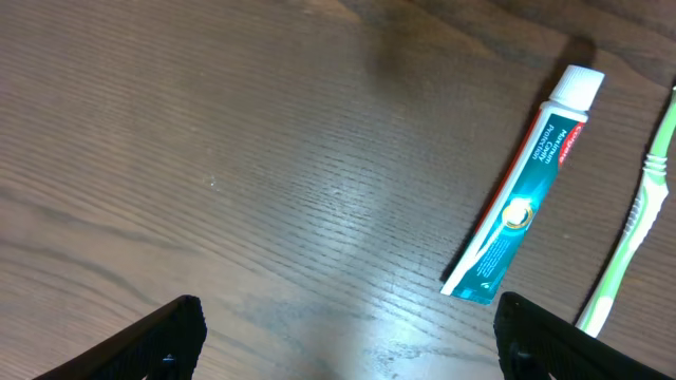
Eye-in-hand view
<question>Distance from the jaw tips to the green toothbrush at (653, 191) along the approach axis?
a: 3.3 in
b: 1.7 in
c: 12.1 in
d: 6.3 in</question>
<answer>a: 3.3 in</answer>
<question>The teal toothpaste tube at (472, 283) sideways from the fingers: how far?
a: 3.2 in to the right
b: 3.2 in to the left</question>
<answer>a: 3.2 in to the right</answer>
<question>gripper has to go left to reach the green toothbrush at (653, 191)?
a: Yes
b: No</question>
<answer>b: No</answer>
<question>how far ahead of the gripper tips is the teal toothpaste tube at (472, 283) along its axis
a: 7.4 in
b: 3.6 in
c: 30.8 in
d: 15.1 in</question>
<answer>b: 3.6 in</answer>
